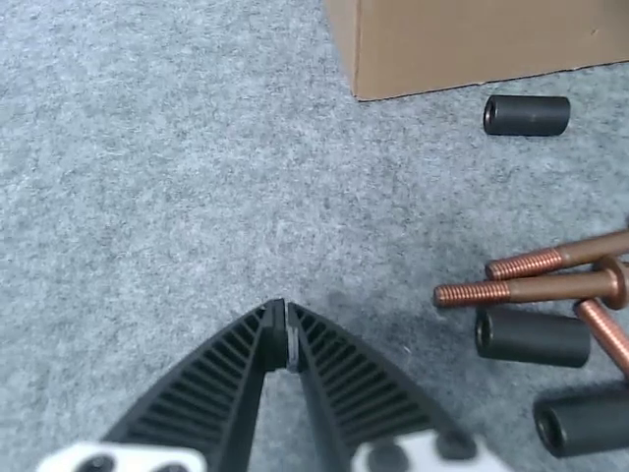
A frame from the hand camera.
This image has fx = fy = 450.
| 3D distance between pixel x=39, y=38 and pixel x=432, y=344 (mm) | 180 |
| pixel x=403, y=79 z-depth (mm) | 163 |
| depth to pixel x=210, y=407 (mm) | 88 |
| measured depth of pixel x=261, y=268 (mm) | 143 |
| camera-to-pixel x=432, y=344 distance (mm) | 142 |
